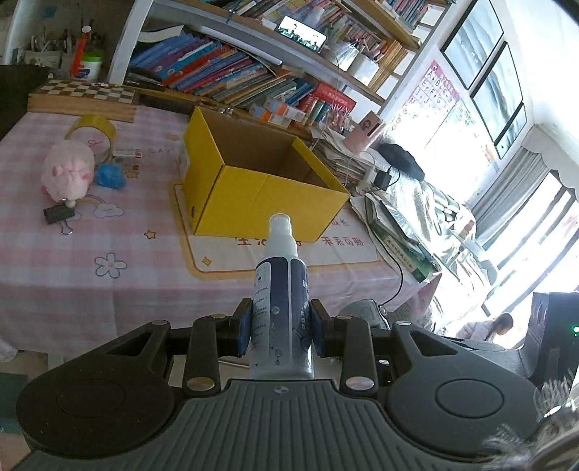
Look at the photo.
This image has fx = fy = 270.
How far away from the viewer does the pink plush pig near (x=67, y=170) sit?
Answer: 233 mm
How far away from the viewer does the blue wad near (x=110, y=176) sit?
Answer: 340 mm
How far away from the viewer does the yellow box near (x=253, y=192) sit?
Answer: 361 mm
